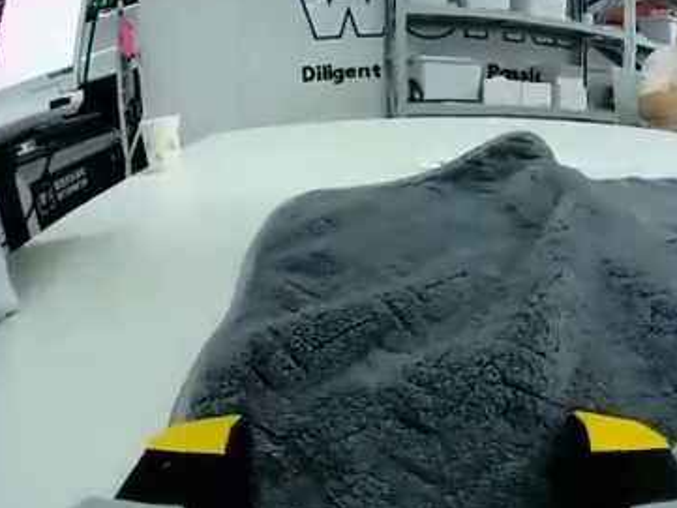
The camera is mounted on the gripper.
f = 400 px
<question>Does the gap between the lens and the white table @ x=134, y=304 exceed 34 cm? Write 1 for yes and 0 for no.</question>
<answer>0</answer>
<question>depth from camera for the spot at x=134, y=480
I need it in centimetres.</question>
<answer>It's roughly 7.6 cm from the lens.</answer>
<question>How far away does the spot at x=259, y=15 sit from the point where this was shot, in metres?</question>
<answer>The depth is 2.261 m.</answer>
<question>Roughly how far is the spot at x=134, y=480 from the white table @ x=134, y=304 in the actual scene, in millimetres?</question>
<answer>Around 158 mm.</answer>
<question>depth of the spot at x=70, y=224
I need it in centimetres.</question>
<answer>Its depth is about 38.6 cm.</answer>
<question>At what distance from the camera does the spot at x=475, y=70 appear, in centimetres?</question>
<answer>211.1 cm, roughly.</answer>
